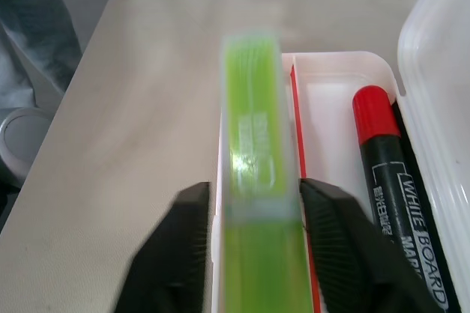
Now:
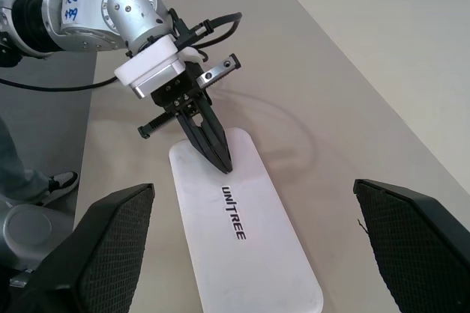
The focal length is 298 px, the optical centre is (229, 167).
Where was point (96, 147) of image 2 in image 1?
[109, 35]
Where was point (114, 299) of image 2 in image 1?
on the gripper
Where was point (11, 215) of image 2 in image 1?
[9, 117]
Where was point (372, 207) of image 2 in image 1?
on the gripper
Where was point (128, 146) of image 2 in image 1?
[158, 42]
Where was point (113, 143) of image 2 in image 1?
[136, 33]
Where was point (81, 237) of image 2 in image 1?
on the gripper
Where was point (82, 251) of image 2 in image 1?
on the gripper
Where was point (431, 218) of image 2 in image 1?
on the gripper
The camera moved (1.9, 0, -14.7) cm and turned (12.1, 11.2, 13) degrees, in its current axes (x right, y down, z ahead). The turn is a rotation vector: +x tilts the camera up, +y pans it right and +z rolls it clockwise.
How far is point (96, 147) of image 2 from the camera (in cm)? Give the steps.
Match in image 1: (109, 35)
Lens distortion: small
Corrected for the turn = (109, 35) rotated by (-12.1, -11.2, -13) degrees = (23, 132)
Parallax in x = 23 − 96 = -73 px
Pixels from centre = 23 − 229 = -206 px
Depth = (focal length × move right − pixels from centre × move ahead) ÷ parallax = (298 × 1.9 − (-206) × (-14.7)) ÷ (-73) = (566.2 − 3028.2) ÷ (-73) = -2462 ÷ (-73) = 33.7 cm
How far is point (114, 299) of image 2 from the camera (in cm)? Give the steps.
Match in image 1: it moves with the camera, so can't triangulate
Estimated depth ≈ 6.8 cm
